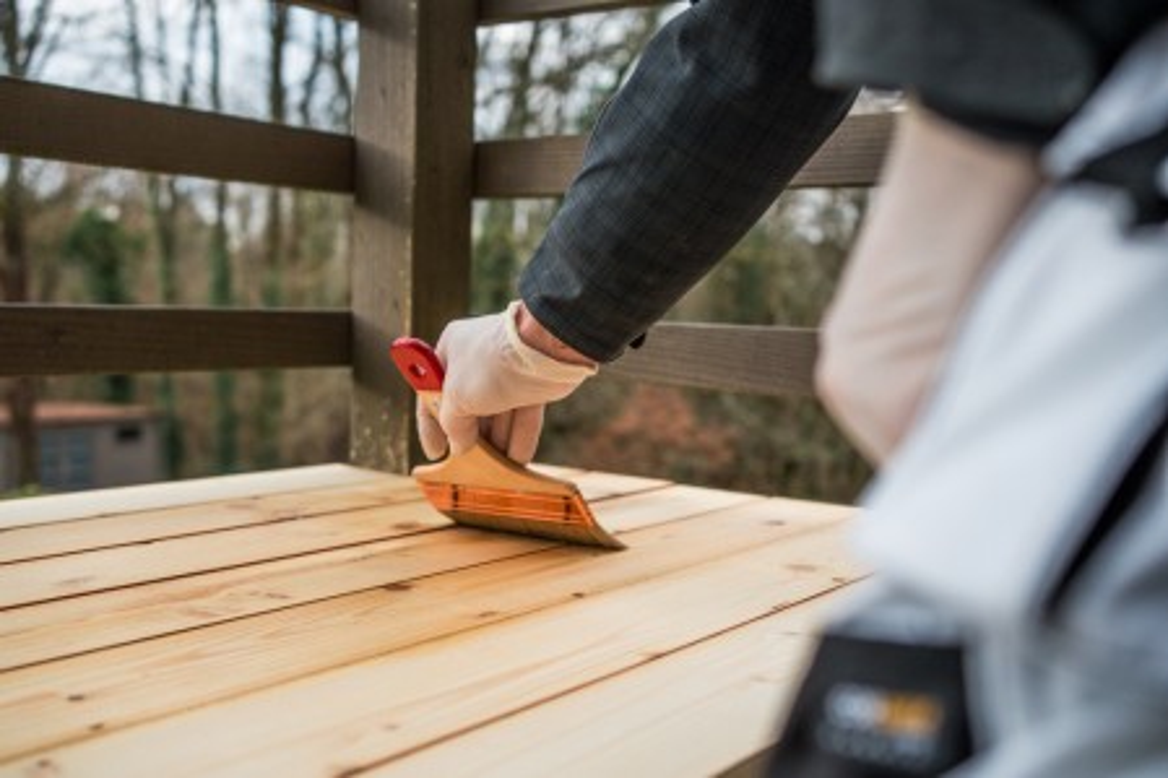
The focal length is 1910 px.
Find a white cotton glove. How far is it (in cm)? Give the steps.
Location: (495, 389)
Edges: (425, 451), (539, 352)
Apparent size = √((539 - 425)² + (451 - 352)²) = 151 px
Real size ≈ 11.5 cm
Distance = focal length · real size / apparent size = 1910 · 11.5 / 151 = 145.5 cm
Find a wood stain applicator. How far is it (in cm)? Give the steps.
Location: (495, 477)
Edges: (391, 357), (623, 547)
Apparent size = √((623 - 391)² + (547 - 357)²) = 300 px
Real size ≈ 24.9 cm
Distance = focal length · real size / apparent size = 1910 · 24.9 / 300 = 158.5 cm
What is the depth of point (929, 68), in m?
0.93
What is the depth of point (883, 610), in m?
0.93
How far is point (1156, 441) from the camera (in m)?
0.89
